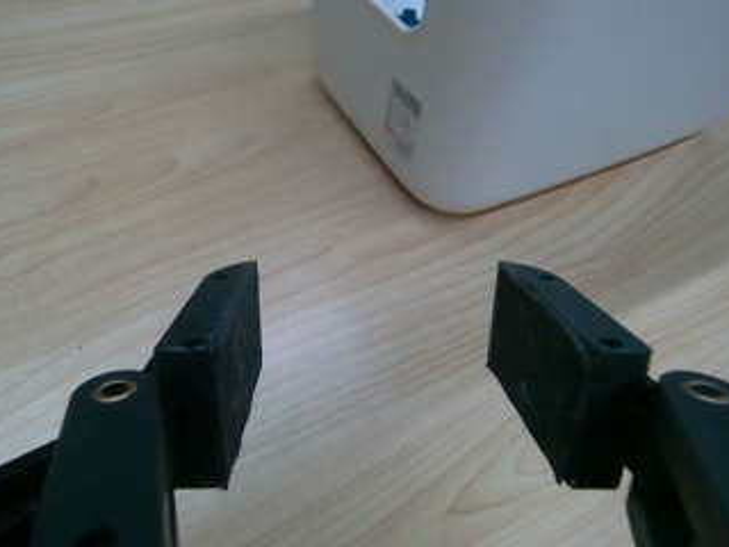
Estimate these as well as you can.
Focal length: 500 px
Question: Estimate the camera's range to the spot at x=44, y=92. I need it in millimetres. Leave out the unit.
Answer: 292

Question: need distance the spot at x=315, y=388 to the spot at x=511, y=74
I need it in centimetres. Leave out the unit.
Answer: 14.7

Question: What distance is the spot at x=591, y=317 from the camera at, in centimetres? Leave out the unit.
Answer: 8.1

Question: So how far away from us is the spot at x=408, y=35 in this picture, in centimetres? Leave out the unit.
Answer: 21.1

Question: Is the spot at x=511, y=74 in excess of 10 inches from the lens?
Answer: Nope

